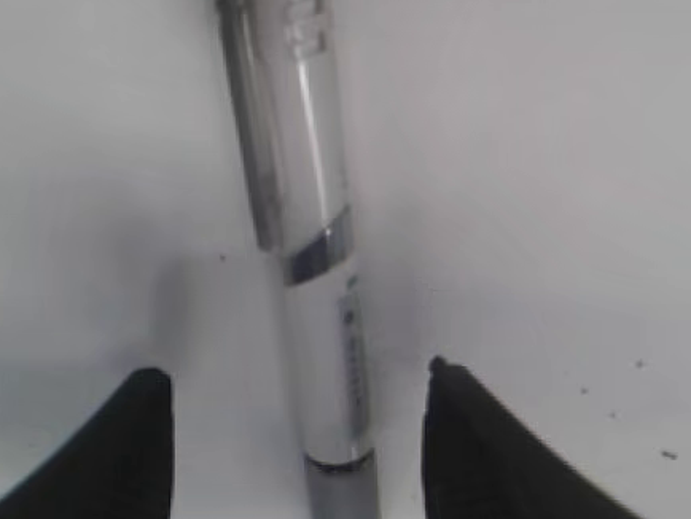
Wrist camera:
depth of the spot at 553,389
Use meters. approx. 0.136 meters
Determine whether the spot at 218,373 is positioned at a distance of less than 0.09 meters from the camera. no
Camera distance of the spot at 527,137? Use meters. approx. 0.119 meters
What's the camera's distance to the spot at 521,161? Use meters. approx. 0.121 meters
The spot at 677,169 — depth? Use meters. approx. 0.124 meters
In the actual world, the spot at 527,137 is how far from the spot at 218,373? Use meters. approx. 0.061 meters
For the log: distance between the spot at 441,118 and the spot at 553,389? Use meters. approx. 0.051 meters
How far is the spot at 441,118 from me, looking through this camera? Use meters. approx. 0.117 meters
